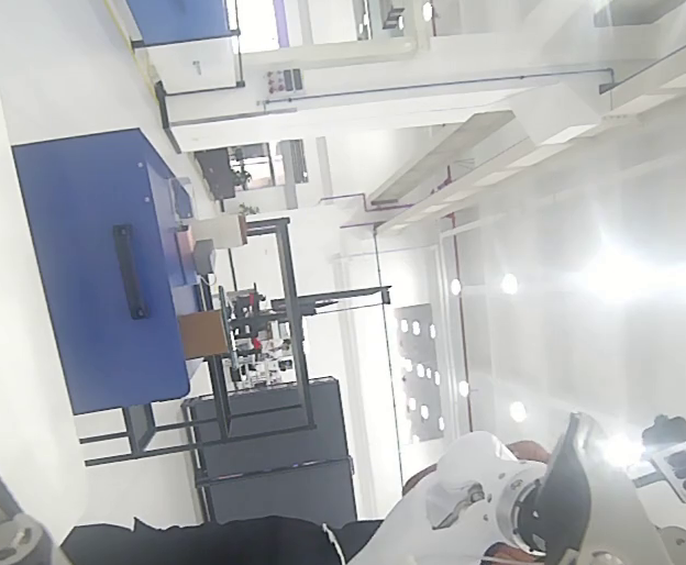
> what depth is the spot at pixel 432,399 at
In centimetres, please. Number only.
775.2
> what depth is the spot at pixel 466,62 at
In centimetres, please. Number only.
673.1
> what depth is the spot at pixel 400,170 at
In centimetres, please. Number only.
842.6
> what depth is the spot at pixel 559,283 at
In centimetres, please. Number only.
709.3
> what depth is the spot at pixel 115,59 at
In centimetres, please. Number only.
484.2
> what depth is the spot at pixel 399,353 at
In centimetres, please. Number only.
781.0
